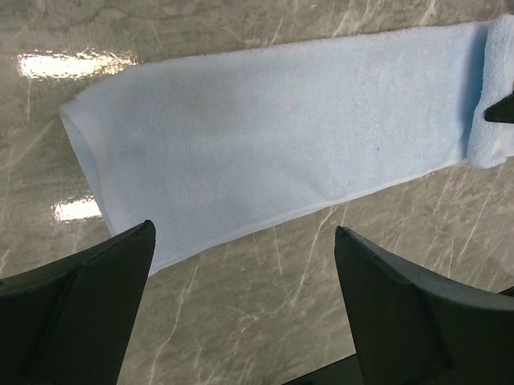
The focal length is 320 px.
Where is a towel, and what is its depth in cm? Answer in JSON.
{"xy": [222, 147], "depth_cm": 27.7}
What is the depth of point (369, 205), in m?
0.372
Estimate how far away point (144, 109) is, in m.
0.244
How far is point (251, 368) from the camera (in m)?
0.373
